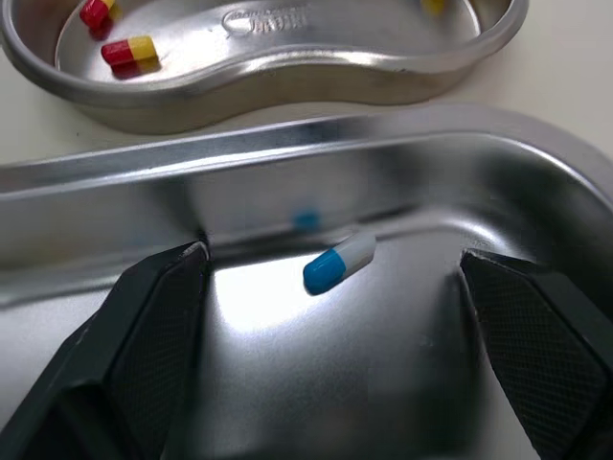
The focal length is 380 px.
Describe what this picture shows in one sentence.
A gripper's two dark fingers reach over a shiny metal tray holding a two-coloured capsule, with another metal dish containing red and yellow capsules behind it.
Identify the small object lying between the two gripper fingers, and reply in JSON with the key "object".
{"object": "capsule"}
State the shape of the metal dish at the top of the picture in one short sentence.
The dish is curved like a kidney.
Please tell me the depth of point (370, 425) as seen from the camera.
About 88mm.
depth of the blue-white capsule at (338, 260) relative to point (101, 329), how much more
About 41mm.
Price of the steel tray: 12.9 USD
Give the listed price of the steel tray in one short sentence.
The steel tray is priced at 12.9 USD.
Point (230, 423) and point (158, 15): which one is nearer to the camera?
Point (230, 423).
